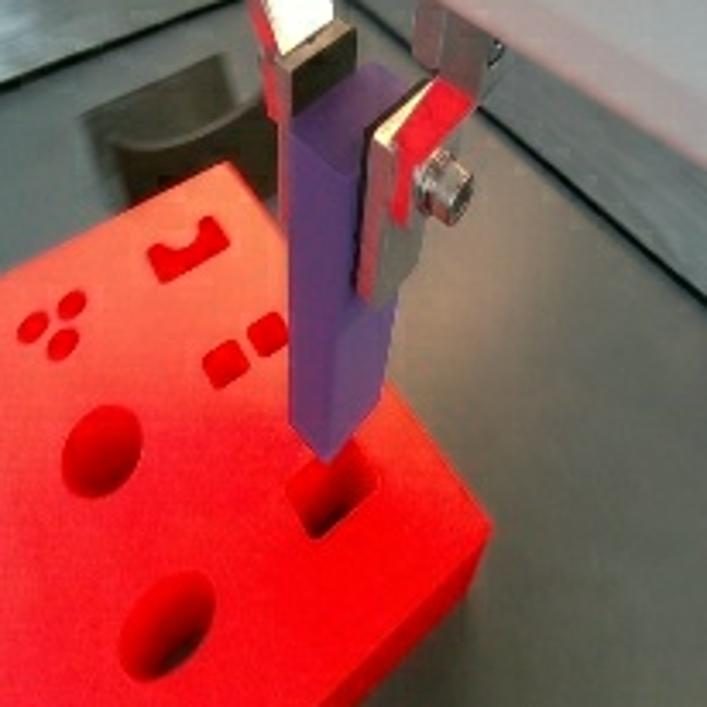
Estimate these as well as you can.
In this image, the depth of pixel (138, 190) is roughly 12.8 inches.
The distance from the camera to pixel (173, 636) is 8.9 inches.
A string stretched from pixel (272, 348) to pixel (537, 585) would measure 6.1 inches.
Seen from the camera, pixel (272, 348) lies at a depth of 11.0 inches.
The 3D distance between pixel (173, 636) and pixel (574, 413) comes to 9.0 inches.
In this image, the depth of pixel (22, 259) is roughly 13.8 inches.
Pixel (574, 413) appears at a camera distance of 12.2 inches.
